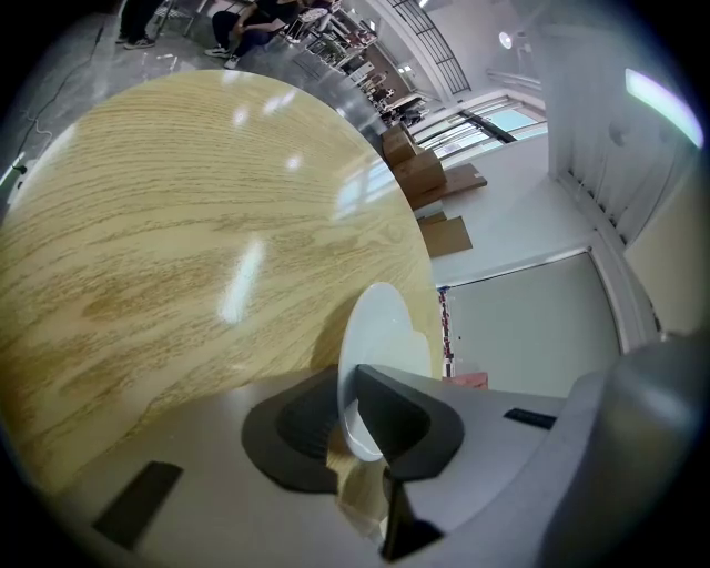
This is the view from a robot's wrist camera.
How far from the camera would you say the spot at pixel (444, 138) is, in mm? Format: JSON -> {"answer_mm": 3086}
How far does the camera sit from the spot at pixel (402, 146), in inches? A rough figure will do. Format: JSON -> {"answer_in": 77}
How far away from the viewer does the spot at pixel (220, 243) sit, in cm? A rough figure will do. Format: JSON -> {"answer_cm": 6}
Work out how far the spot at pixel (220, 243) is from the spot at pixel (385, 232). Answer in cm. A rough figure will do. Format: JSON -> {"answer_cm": 19}
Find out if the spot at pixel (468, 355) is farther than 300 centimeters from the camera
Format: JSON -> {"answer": false}
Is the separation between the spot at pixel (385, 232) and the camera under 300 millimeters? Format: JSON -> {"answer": true}
